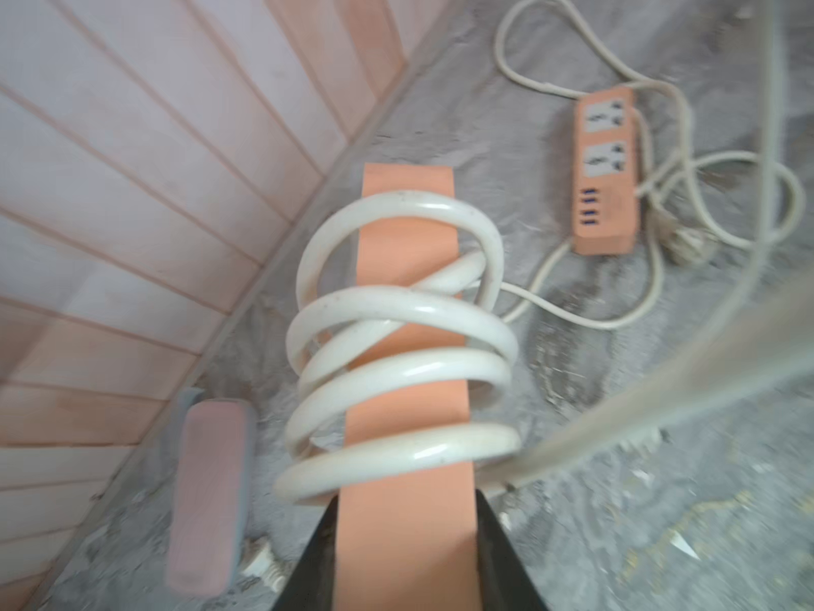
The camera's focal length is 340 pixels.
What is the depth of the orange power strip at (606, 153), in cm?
33.6
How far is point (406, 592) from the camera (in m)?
0.067
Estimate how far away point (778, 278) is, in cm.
29.1
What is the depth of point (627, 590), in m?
0.264
